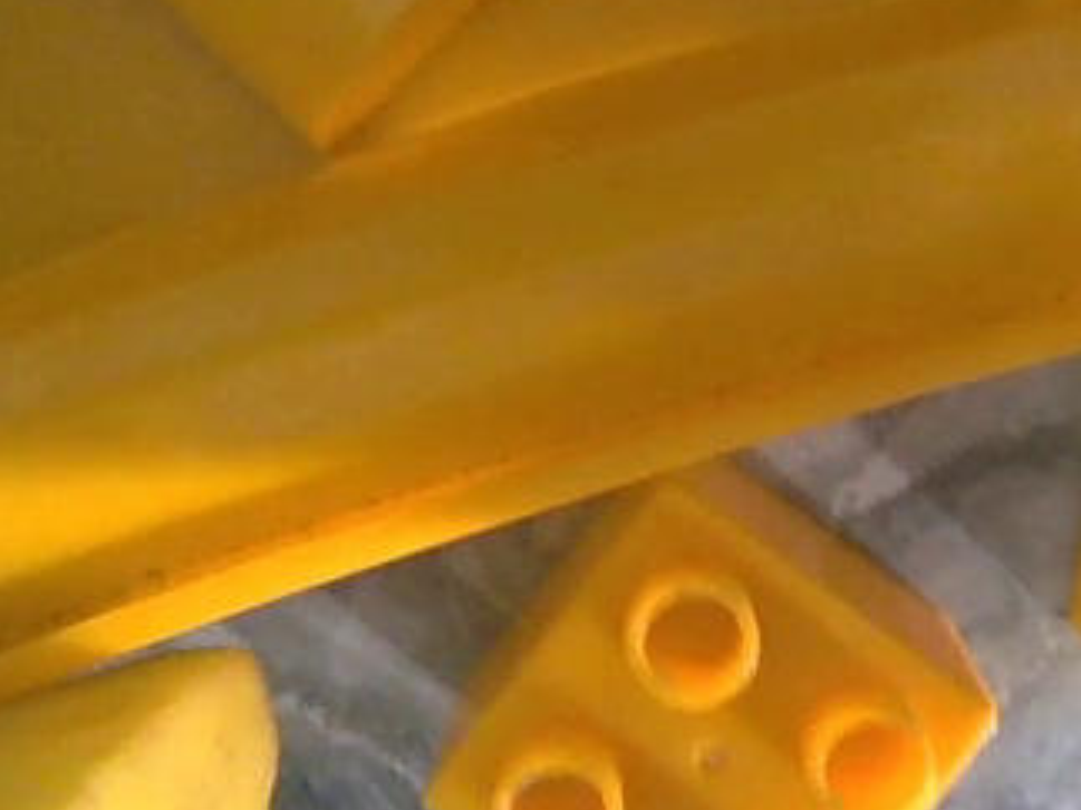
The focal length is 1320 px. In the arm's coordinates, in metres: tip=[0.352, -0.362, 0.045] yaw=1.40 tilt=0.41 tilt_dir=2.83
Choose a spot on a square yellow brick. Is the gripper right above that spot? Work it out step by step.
Square yellow brick: at (727, 714)
Going straight down, the gripper lands at: (742, 704)
Error right in the image ~ -0.001 m
Error up in the image ~ 0.000 m
Image right, in the arm's axes = (cos(yaw), sin(yaw)) = (cos(1.40), sin(1.40)) = (0.170, 0.985)
Image up, in the arm's axes = (-sin(yaw), cos(yaw)) = (-0.985, 0.170)
Move = error right * image right + error up * image up = -0.001 * (0.170, 0.985) + 0.000 * (-0.985, 0.170) = (0.000, -0.001) m
New position = tip + move = (0.352, -0.362) + (0.000, -0.001) = (0.352, -0.363) m
Distance to move = sqrt(0.000**2 + (-0.001)**2) = 0.001 m
Lined up (within 0.02 m)? 0.001 < 0.02, so yes
